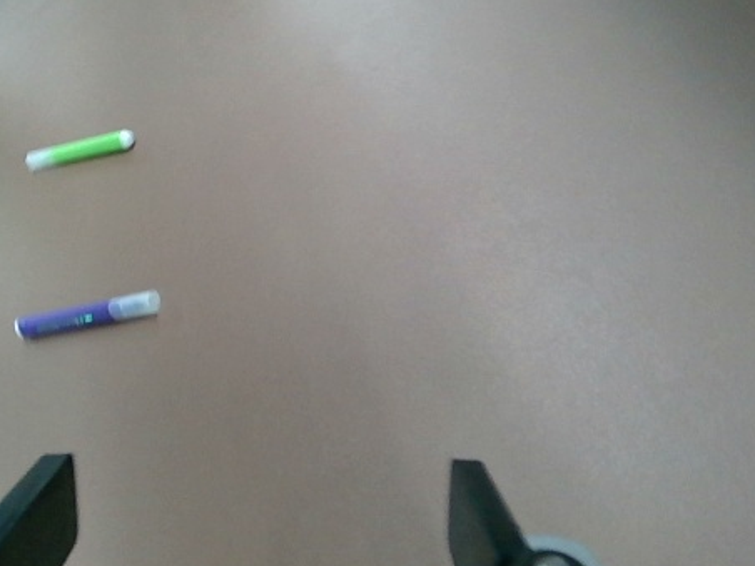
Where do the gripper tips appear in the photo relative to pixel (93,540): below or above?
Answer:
above
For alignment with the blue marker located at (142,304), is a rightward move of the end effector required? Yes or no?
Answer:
no
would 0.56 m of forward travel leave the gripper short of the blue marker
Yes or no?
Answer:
no
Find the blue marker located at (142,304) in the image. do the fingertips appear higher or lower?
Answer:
lower
